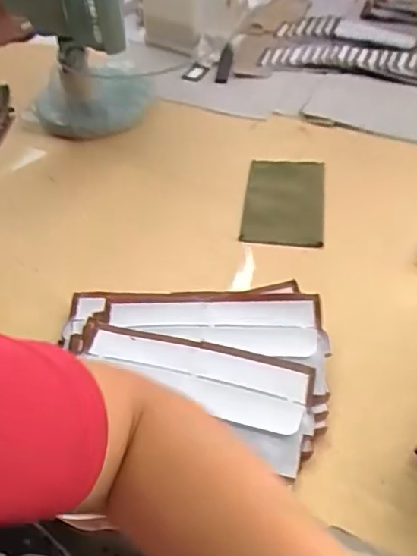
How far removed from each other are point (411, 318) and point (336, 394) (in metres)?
0.15

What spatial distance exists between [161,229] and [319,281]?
0.31m

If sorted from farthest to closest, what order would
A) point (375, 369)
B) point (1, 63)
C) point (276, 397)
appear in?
1. point (1, 63)
2. point (375, 369)
3. point (276, 397)

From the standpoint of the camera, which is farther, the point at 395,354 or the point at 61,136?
the point at 61,136

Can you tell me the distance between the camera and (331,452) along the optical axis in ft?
1.58

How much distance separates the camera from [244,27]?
3.830 feet

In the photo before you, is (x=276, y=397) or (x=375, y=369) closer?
(x=276, y=397)

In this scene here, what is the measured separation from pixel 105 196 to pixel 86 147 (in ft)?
0.30

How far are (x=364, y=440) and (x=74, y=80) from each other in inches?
27.63

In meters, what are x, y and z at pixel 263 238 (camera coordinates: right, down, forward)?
(0.074, -0.050, 0.725)

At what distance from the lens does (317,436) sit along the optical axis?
0.48m

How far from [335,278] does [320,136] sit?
0.34 m

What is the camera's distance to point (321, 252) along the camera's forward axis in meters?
0.68

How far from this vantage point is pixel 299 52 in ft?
3.32

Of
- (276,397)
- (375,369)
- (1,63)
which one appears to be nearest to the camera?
(276,397)

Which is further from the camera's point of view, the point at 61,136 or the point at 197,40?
the point at 197,40

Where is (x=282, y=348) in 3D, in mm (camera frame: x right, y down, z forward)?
(76, 74, 531)

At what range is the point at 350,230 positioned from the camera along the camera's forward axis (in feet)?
3.10

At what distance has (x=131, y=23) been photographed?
124.1 cm

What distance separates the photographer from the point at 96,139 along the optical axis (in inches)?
35.03

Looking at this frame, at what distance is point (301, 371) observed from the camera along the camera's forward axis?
518 mm

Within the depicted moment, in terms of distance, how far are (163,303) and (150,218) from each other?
0.28m

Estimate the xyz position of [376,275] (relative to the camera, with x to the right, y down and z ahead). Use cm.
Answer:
(19.6, 0.1, 62.7)
